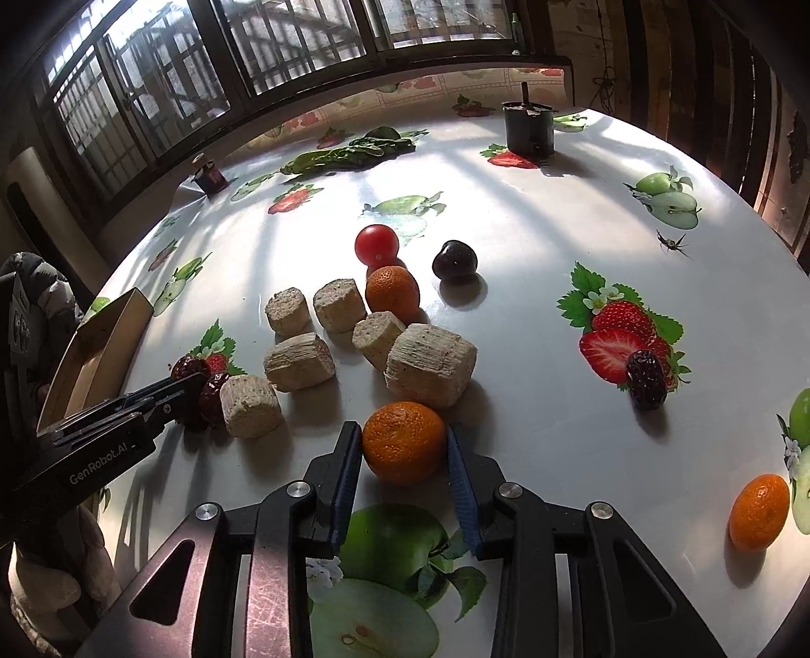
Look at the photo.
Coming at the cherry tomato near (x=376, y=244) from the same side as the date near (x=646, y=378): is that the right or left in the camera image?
Right.
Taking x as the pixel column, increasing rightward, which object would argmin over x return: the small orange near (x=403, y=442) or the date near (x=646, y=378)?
The small orange.
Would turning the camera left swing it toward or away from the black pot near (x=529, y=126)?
Away from.
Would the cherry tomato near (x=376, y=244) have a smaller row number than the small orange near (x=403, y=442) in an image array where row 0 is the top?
Yes.
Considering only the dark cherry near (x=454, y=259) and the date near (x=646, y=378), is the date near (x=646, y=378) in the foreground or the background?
The foreground.
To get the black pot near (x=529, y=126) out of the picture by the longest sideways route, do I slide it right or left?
Left.
